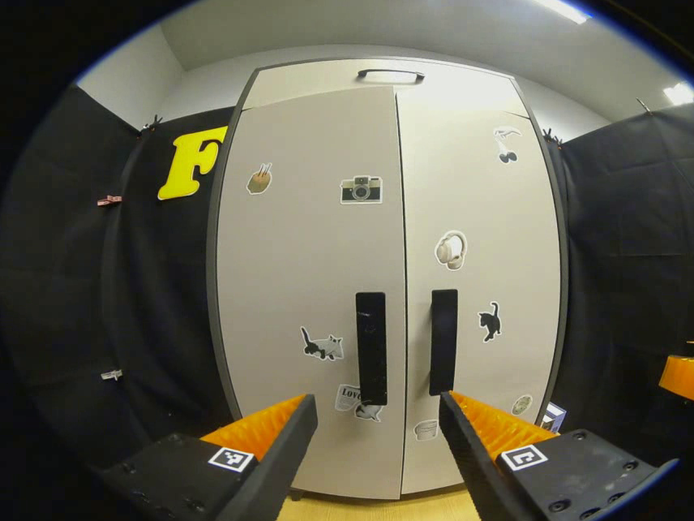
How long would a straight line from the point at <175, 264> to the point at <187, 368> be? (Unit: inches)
Roughly 15.8 in.
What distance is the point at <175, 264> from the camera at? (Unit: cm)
72.9 cm from the camera.
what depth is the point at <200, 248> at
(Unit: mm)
About 744 mm from the camera.
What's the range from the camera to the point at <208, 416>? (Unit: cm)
Looks like 68.7 cm.
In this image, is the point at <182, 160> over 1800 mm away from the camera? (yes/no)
No
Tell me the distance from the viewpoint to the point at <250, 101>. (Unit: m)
Looks like 0.350 m.
